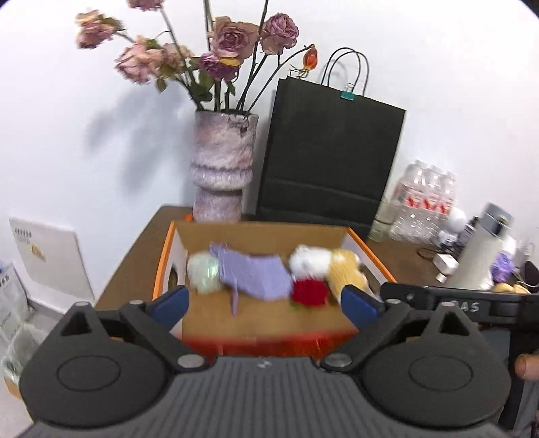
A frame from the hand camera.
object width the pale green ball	4.5 cm
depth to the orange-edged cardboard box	43.0 cm
